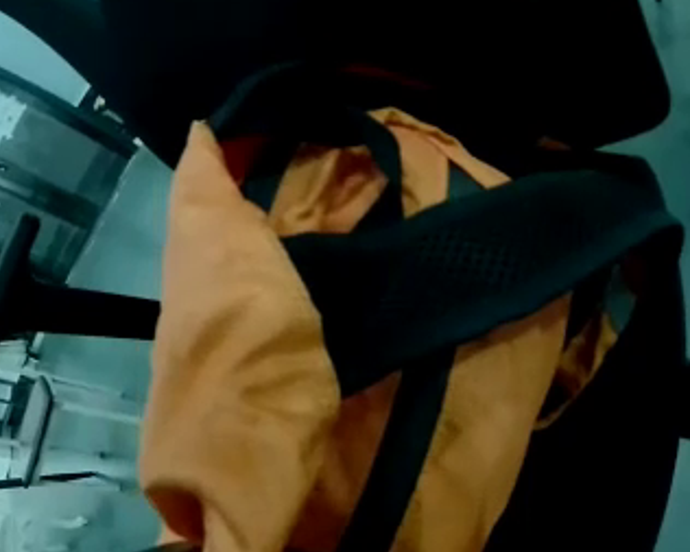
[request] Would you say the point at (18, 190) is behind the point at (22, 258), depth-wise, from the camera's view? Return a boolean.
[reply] true
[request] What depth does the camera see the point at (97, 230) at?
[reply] Along the camera's viewing axis, the point at (97, 230) is 2.78 m out.
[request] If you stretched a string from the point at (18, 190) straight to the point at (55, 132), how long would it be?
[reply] distance from the point at (18, 190) to the point at (55, 132) is roughly 0.67 m
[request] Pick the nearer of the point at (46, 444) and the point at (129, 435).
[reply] Comparing how far the point at (46, 444) and the point at (129, 435) are from the camera, the nearer is the point at (46, 444).
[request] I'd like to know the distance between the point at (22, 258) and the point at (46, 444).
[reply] The real-world distance between the point at (22, 258) and the point at (46, 444) is approximately 0.95 m.
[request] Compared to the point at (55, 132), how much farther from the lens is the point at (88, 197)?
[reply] The front-to-back separation from the point at (55, 132) back to the point at (88, 197) is 0.42 m.
